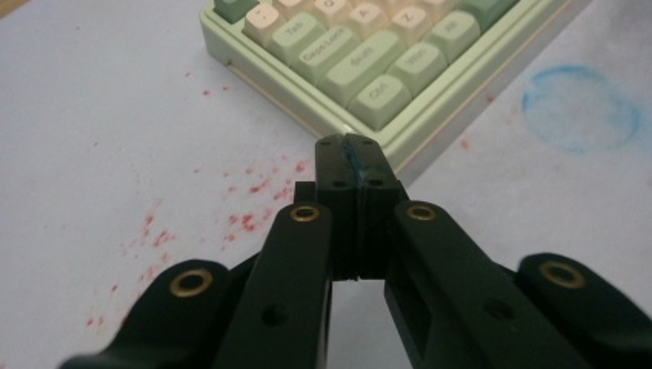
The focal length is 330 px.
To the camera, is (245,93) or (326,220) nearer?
(326,220)

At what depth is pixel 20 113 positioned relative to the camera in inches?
8.63

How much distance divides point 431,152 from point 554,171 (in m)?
0.051

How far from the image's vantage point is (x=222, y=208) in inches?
6.25

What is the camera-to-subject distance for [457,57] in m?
0.148

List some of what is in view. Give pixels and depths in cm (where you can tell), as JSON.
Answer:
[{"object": "blue ring", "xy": [582, 108]}, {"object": "Ctrl key", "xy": [379, 100], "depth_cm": 13.5}]

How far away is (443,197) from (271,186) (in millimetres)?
79

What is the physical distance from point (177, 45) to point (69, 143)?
0.299 ft

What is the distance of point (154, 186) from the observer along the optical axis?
0.172m

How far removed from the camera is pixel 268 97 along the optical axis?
182 millimetres

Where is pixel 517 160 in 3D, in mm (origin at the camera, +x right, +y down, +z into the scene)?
(83, -11, 144)

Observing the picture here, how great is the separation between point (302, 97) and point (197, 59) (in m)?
0.103

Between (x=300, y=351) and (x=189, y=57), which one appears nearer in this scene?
(x=300, y=351)

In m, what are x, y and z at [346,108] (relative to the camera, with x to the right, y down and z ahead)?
(0.008, -0.034, 0.144)

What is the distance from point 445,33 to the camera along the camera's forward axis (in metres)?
0.145

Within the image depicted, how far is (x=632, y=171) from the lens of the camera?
133 mm

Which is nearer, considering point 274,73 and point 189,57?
point 274,73

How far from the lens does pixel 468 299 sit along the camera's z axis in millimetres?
54
